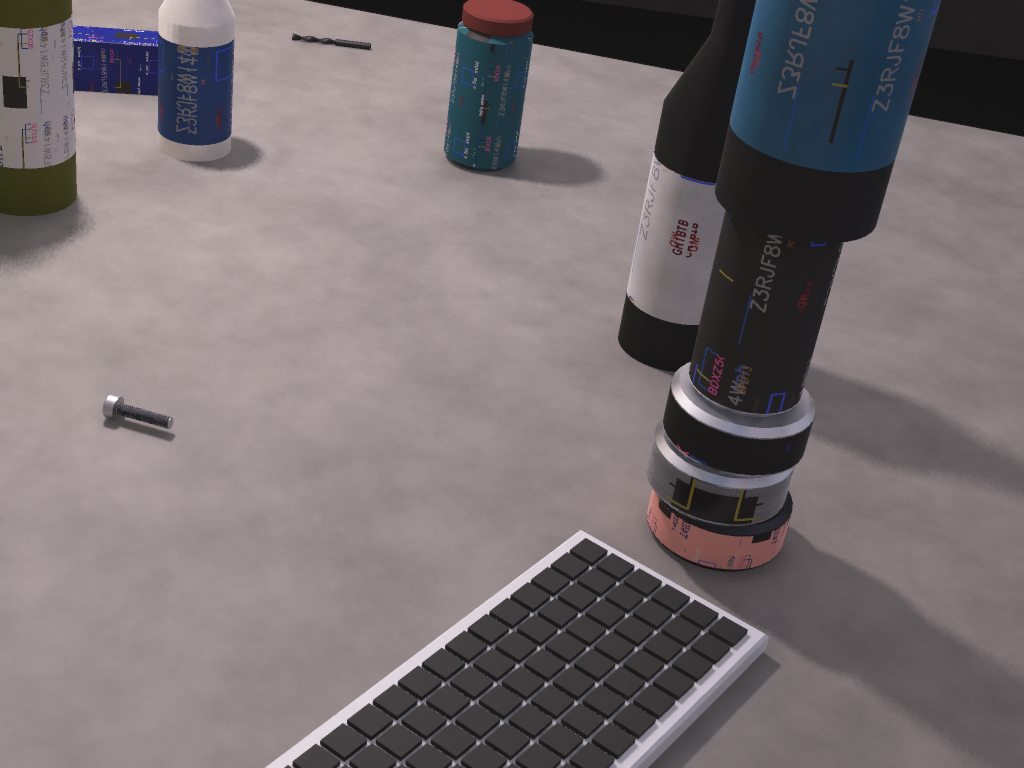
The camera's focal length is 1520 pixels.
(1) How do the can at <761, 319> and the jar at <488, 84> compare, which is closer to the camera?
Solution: The can
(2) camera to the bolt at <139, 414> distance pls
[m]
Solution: 0.951 meters
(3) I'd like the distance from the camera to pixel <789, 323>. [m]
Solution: 0.825 meters
